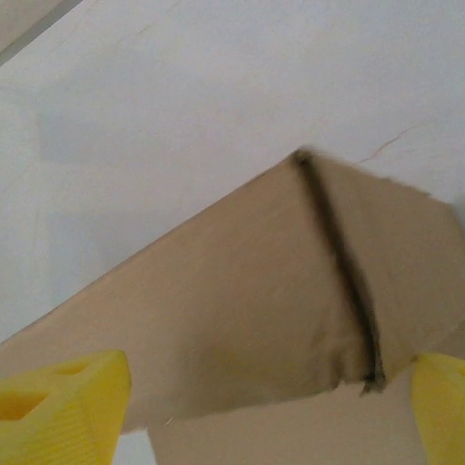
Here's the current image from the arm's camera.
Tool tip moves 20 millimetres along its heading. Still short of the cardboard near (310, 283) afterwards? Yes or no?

no

